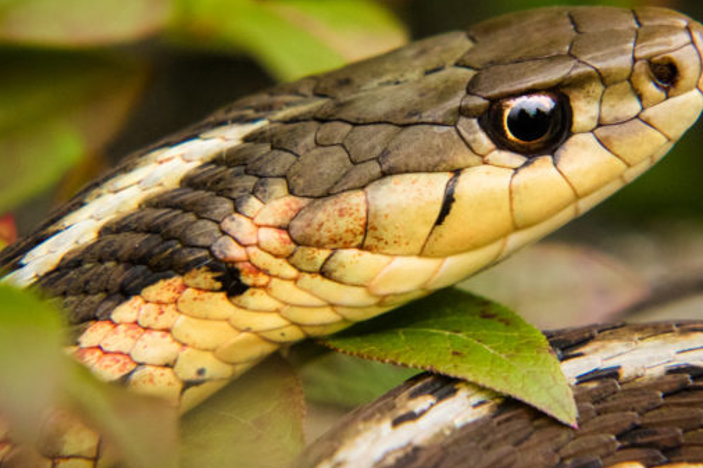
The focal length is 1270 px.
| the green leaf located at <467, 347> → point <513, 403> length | 0.3 centimeters |
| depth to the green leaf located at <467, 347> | 5.9 centimeters |
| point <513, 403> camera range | 5.8 centimeters |
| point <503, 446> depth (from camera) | 5.6 centimeters |
